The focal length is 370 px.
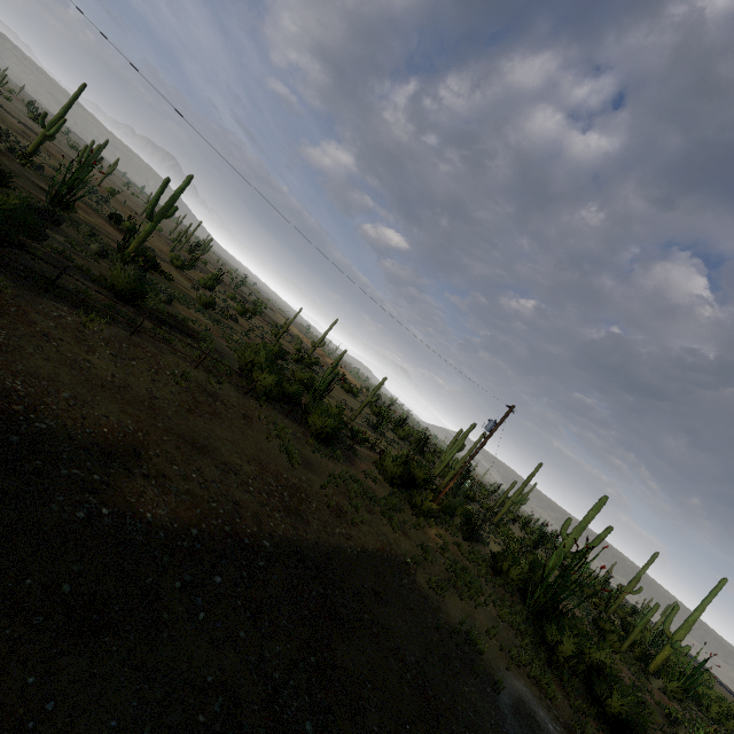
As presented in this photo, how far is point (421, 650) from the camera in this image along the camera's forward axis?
881 centimetres

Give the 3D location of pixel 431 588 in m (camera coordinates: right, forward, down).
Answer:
(2.28, 12.94, 7.82)

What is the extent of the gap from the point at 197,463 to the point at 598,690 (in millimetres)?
16756

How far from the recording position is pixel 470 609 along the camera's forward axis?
1397 cm

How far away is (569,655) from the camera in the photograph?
48.7 ft

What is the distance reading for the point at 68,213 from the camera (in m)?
29.1

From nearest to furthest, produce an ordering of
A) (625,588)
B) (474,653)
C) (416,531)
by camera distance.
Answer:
(474,653)
(416,531)
(625,588)

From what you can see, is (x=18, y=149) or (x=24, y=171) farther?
(x=18, y=149)

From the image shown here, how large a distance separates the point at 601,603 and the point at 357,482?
44.1 meters

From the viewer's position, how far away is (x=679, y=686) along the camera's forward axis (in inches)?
1095

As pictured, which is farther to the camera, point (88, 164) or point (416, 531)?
point (88, 164)

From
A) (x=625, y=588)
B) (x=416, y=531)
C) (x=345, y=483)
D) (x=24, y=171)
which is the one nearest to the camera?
(x=345, y=483)

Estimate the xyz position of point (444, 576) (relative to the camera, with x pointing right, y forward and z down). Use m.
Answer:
(3.19, 15.12, 8.63)

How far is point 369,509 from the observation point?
1550 cm

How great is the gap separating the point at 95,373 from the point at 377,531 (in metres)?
10.6

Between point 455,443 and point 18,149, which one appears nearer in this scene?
point 455,443

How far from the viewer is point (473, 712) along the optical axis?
26.9ft

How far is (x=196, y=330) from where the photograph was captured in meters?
22.9

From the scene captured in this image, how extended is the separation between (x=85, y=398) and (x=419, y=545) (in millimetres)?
13240

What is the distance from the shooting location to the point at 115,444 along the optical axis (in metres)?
7.06

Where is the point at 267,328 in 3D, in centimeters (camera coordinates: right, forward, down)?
(-2080, 7694, -805)

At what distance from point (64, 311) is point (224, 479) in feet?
23.5

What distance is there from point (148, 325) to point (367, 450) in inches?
635
